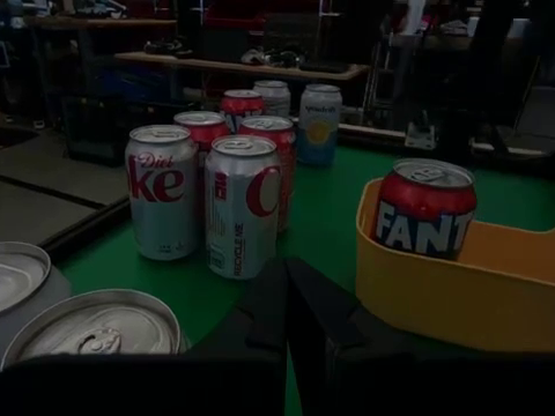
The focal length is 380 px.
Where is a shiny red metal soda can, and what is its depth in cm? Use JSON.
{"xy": [426, 208], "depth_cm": 25.5}
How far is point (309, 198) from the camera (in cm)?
51.7
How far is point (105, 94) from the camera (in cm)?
327.5
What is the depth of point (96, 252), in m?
0.38
